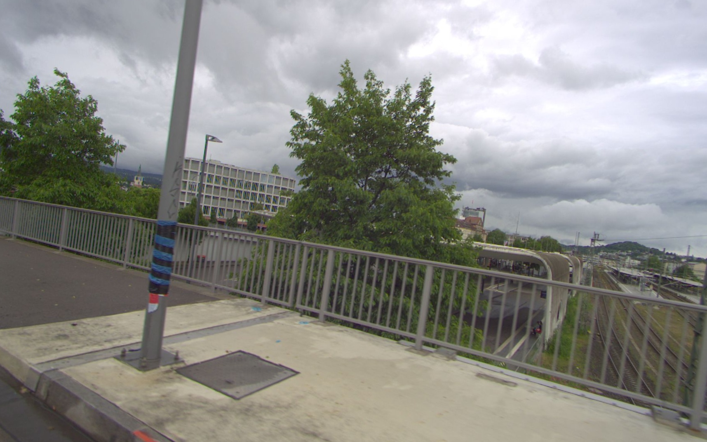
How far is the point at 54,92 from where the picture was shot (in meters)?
13.0

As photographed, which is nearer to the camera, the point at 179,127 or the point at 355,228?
the point at 179,127

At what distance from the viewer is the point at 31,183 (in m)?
12.3

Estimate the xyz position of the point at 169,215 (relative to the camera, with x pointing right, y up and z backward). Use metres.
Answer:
(-1.50, 0.04, -3.29)

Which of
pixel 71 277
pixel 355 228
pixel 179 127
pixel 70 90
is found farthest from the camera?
pixel 70 90

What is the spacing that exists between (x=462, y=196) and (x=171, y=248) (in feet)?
38.0

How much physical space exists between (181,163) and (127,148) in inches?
493

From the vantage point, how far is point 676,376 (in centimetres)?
3346

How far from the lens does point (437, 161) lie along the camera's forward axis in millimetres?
10182

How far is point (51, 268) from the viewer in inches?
280

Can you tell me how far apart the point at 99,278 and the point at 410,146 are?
315 inches

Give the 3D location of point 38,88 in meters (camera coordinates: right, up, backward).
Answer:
(-9.60, 3.88, -12.26)

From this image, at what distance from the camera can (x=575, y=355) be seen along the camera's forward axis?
34976mm

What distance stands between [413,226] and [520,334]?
3265cm

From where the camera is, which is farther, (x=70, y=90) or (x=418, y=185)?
(x=70, y=90)

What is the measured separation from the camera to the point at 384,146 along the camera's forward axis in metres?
10.7

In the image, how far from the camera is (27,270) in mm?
6614

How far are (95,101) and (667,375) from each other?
4224 cm

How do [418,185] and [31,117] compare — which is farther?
[31,117]

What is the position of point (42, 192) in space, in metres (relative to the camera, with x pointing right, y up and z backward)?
(-8.57, 0.76, -11.02)

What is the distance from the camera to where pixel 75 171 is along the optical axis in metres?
12.6

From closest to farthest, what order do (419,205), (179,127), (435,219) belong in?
(179,127)
(435,219)
(419,205)

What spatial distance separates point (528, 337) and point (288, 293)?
32627 mm
